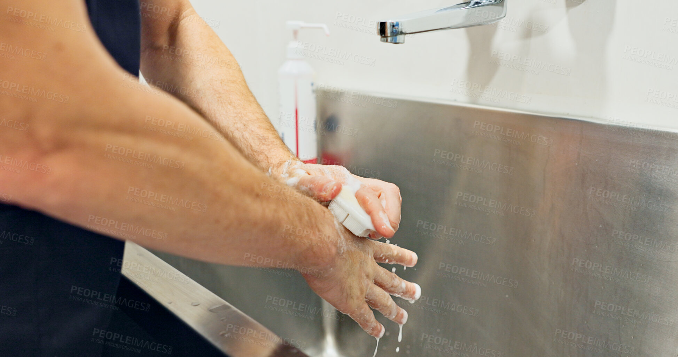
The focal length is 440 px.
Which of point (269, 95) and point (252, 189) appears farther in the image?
point (269, 95)

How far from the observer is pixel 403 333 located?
776 mm

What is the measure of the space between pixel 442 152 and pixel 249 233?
0.41 metres

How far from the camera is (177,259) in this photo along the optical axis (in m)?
1.00

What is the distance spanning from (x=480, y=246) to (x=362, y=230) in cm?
24

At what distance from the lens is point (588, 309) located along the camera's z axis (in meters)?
0.55

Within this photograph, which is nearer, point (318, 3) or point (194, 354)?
point (194, 354)

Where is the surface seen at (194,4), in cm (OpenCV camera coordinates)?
(-37, -45, 114)

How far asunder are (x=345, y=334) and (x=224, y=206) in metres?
0.62

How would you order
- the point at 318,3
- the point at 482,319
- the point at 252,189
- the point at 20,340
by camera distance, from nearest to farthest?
the point at 252,189
the point at 20,340
the point at 482,319
the point at 318,3

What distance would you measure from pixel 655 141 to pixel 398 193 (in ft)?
0.96

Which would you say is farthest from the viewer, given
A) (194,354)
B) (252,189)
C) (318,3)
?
(318,3)

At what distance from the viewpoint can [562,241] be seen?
22.2 inches

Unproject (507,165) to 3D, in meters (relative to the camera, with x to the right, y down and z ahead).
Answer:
(0.24, -0.02, 0.61)

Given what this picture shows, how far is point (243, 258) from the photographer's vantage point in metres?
0.38

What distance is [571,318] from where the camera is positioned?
0.56 meters

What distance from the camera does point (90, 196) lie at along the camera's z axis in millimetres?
284

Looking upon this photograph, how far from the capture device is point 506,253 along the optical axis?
0.63 m

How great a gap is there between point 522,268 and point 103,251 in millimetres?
545

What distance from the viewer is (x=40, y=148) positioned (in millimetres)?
266

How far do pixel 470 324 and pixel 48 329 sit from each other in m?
0.56

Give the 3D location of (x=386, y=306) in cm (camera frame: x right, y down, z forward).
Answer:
(6, 16, 54)

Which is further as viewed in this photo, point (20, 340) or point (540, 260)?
point (540, 260)
